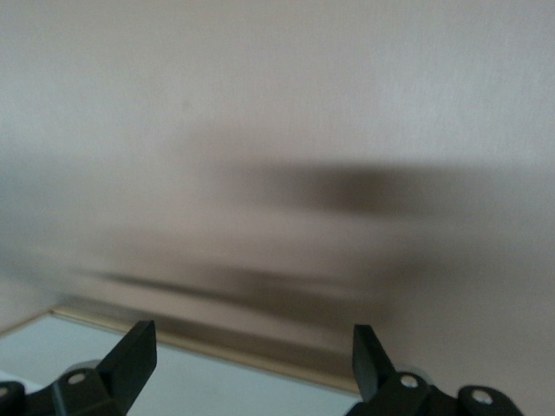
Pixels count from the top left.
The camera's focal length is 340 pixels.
Q: Depth to the panel at x=174, y=373, please.
A: The panel at x=174, y=373 sits about 23.5 cm away.
Q: Depth to the spot at x=82, y=298, please.
A: The spot at x=82, y=298 sits about 32.2 cm away.
Q: Depth to the spot at x=190, y=142, please.
A: The spot at x=190, y=142 sits about 24.4 cm away.
